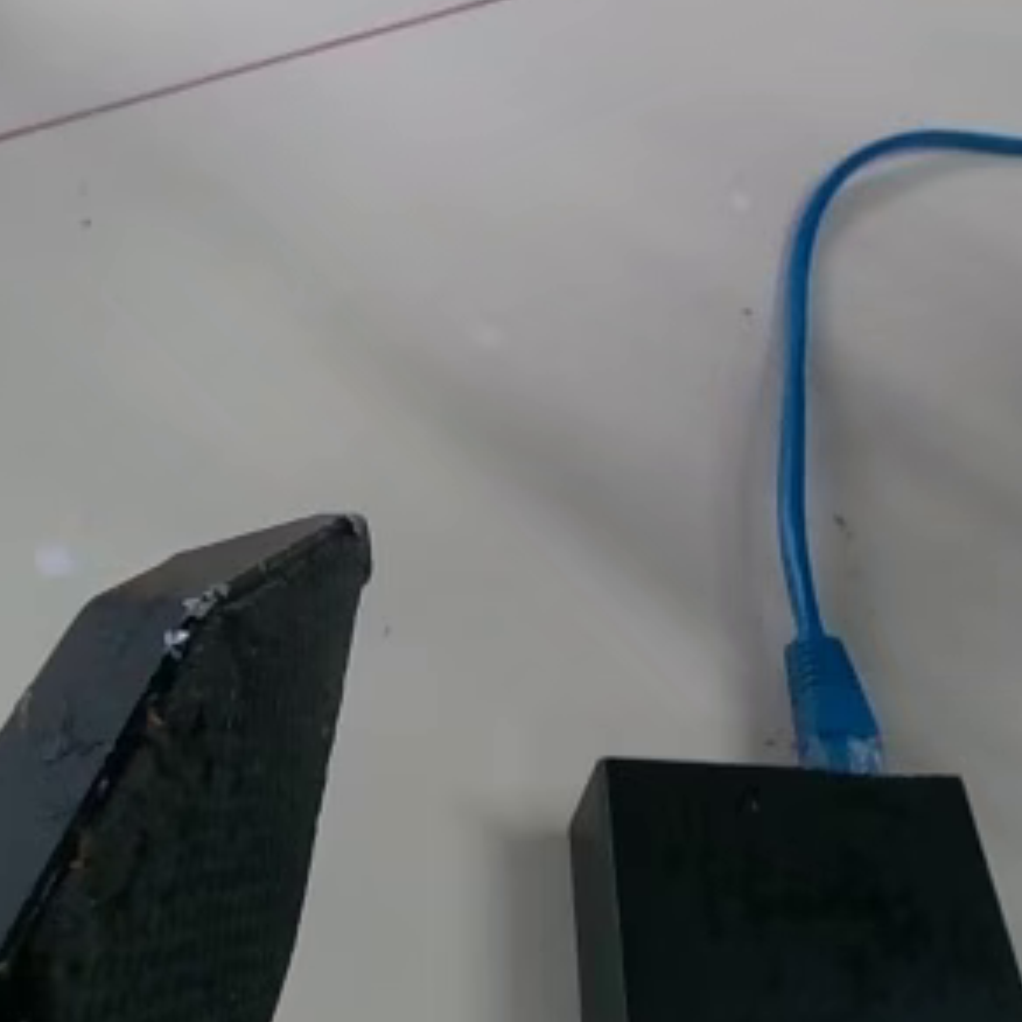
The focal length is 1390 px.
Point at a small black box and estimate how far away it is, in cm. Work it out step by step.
Pixel: (796, 957)
Opposite edges: (577, 949), (1004, 938)
Size in pixels = √((1004 − 577)² + (949 − 938)²) = 427 px
True size ≈ 5.3 cm
Depth = focal length × true size ÷ size in pixels = 1390 × 5.3 ÷ 427 = 17.3 cm
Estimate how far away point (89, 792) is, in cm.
6.3
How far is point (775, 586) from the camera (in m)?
0.23
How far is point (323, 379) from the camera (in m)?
0.23
